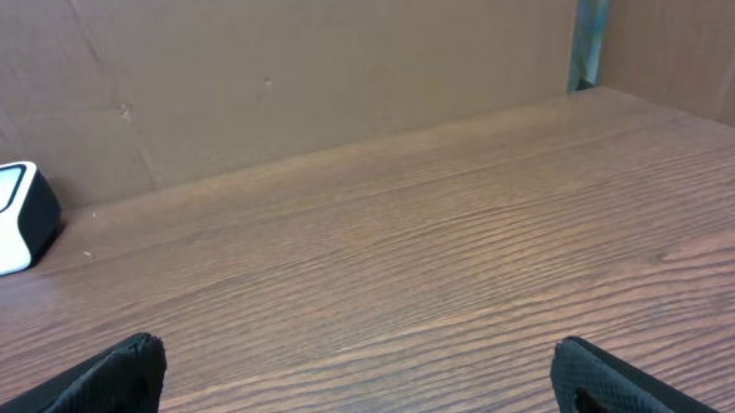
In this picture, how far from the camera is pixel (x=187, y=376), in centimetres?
29.6 centimetres.
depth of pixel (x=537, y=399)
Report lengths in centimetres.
24.6 centimetres.
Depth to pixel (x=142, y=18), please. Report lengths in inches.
19.1 inches.
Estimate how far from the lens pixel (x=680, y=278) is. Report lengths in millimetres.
310 millimetres.
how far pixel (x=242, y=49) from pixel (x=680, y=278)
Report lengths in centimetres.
52.7 centimetres.
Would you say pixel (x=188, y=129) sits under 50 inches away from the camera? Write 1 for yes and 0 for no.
1
